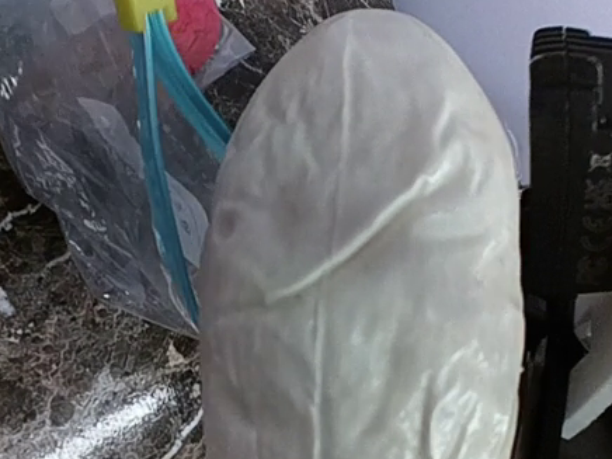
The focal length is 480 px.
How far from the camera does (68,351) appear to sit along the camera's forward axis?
235 mm

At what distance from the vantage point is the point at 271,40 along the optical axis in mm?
421

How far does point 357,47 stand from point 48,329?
22.9 centimetres

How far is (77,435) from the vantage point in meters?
0.228

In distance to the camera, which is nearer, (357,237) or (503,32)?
(357,237)

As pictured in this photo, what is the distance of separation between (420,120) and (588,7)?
716 millimetres

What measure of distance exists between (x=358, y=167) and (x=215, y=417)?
0.039m

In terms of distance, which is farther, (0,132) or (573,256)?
(0,132)

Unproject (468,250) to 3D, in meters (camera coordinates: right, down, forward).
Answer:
(0.021, 0.003, 0.060)

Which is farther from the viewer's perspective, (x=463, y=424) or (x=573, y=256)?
(x=573, y=256)

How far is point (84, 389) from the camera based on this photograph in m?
0.239

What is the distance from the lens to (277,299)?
6.0cm

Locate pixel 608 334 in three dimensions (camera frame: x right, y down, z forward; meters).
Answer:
(0.077, 0.026, 0.104)

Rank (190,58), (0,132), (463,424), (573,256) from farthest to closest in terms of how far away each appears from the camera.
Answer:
(190,58), (0,132), (573,256), (463,424)

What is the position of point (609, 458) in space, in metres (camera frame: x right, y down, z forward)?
(0.090, 0.067, 0.111)

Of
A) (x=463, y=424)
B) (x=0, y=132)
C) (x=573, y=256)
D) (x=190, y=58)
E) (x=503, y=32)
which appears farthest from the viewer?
(x=503, y=32)

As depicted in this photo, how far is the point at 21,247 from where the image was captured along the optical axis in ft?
0.736

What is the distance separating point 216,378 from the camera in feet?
0.205

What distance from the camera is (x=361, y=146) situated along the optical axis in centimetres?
6.4

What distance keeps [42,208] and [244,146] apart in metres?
0.214

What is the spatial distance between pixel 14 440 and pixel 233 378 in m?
0.215

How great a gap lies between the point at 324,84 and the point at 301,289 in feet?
0.101

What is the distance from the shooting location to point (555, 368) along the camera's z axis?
115 millimetres
